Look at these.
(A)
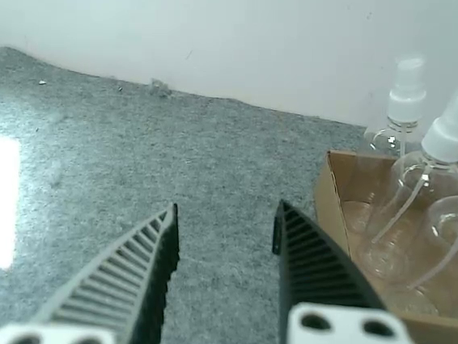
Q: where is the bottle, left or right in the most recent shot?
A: Right
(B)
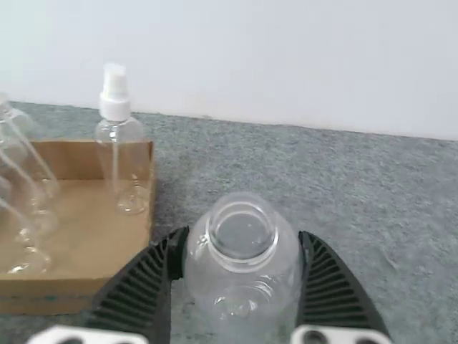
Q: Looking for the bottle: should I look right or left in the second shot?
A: Left
